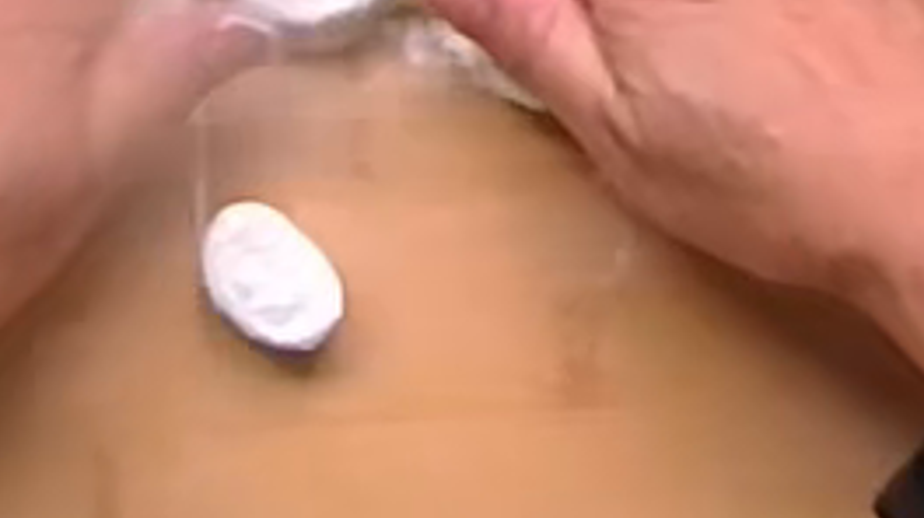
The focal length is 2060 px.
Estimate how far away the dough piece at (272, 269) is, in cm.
43.8
